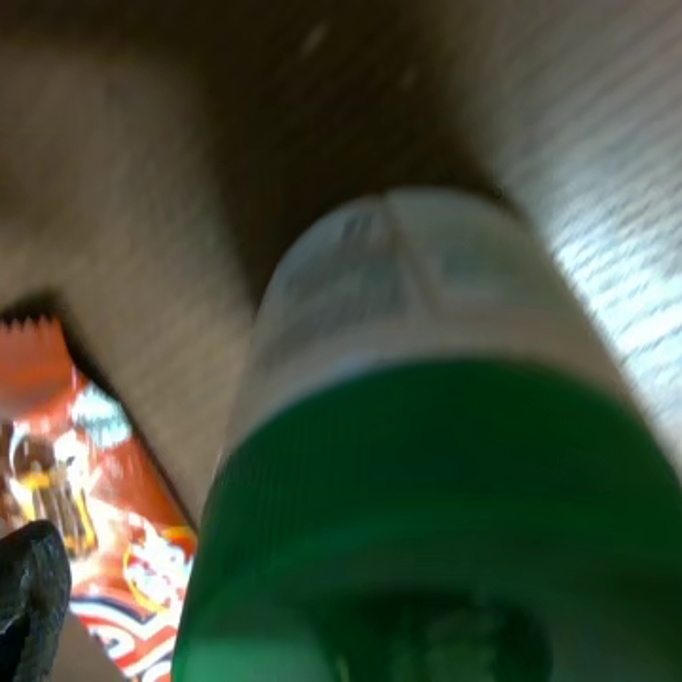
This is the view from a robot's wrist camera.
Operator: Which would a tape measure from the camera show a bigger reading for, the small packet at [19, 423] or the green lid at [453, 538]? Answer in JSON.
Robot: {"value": "the small packet"}
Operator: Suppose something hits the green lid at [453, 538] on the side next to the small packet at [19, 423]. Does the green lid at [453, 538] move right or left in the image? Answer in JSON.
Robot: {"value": "right"}
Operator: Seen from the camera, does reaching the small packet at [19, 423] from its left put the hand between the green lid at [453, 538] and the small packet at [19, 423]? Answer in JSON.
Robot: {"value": "no"}
